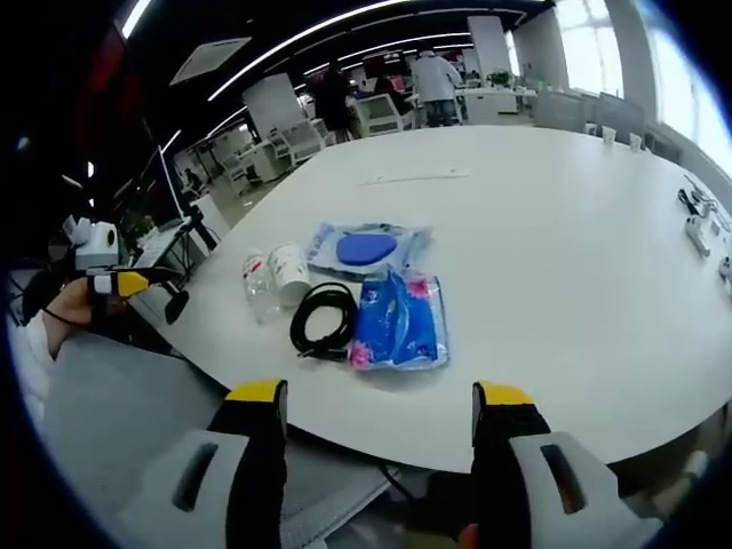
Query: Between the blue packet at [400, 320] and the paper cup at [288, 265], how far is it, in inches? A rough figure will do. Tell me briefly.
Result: ~8 inches
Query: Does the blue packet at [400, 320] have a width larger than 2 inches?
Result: yes
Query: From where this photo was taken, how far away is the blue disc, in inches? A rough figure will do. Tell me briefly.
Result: Roughly 16 inches from the viewpoint.
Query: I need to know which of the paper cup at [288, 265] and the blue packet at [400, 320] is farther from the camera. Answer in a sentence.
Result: The paper cup is the farther one.
